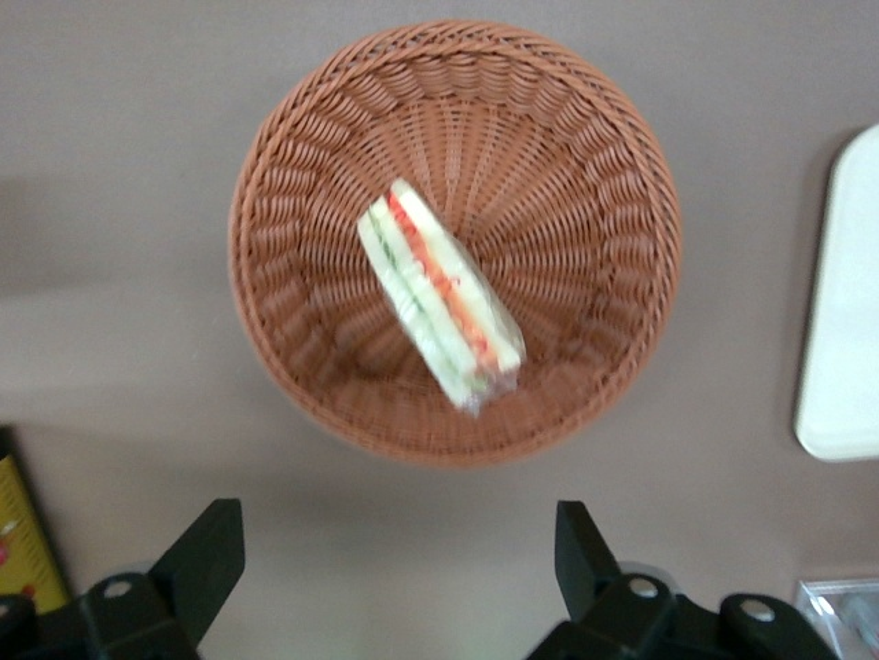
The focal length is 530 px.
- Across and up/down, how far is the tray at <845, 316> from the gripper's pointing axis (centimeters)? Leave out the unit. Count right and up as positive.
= (32.6, 2.6)
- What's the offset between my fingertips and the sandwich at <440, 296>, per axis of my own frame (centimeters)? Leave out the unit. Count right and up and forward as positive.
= (1.1, 5.1, 15.7)
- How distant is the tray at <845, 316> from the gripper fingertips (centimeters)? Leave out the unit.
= 41.5
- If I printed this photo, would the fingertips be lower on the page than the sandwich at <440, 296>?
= yes
